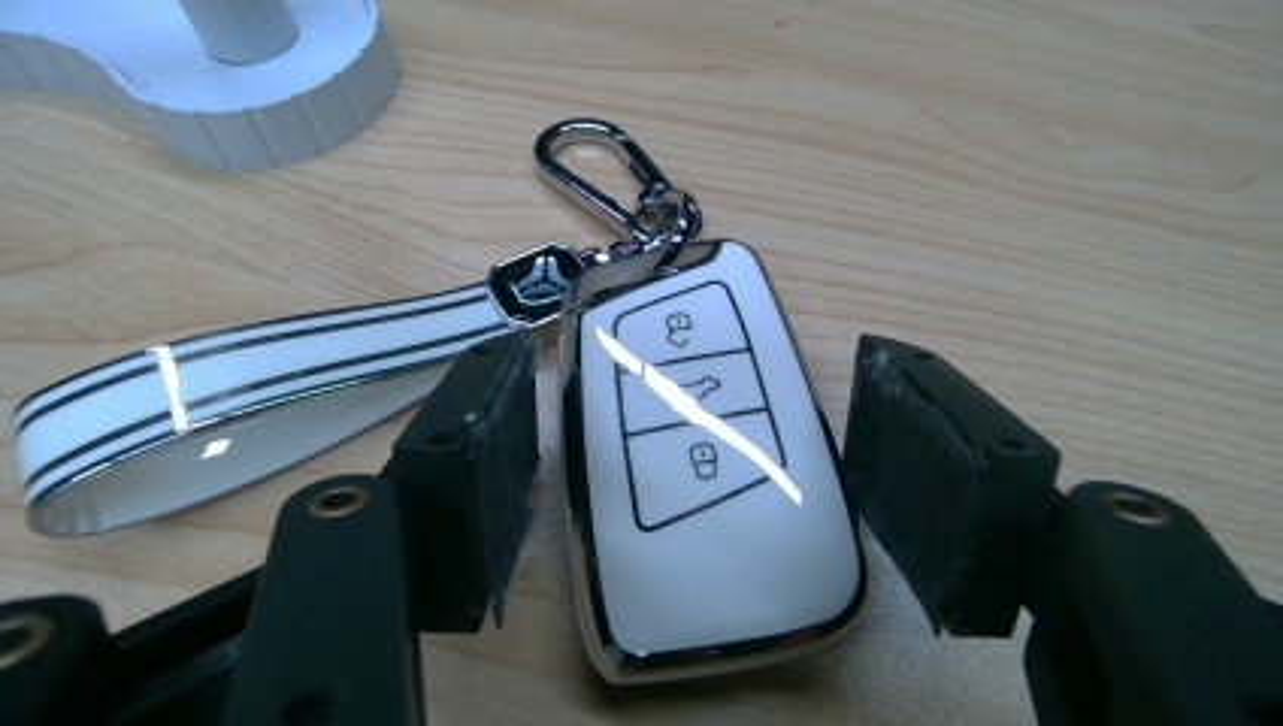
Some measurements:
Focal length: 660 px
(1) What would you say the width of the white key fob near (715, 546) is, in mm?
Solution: 38 mm
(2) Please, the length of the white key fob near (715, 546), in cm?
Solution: 5.9 cm
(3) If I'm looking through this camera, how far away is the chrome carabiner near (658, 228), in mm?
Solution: 135 mm
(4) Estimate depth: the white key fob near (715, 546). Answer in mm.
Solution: 88 mm
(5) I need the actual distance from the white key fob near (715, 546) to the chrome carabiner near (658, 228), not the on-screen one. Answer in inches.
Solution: 2.8 in
